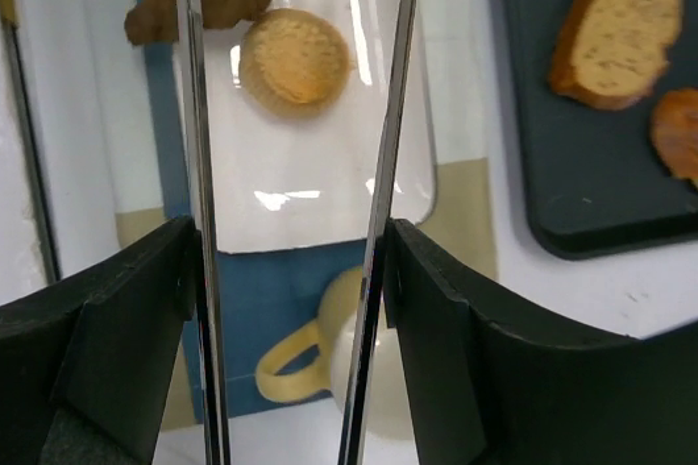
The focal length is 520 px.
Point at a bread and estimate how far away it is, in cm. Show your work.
Position in the image: (624, 17)
Opposite edges: (572, 8), (669, 45)
Size in pixels = √((669 − 572)² + (45 − 8)²) = 104 px
Real size ≈ 7.1 cm
Depth = focal length × real size / size in pixels = 520 × 7.1 / 104 = 35.5 cm
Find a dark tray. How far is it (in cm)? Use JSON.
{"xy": [602, 192], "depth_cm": 37.6}
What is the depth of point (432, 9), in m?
0.343
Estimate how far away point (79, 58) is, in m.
0.324
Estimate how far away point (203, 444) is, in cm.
34.9
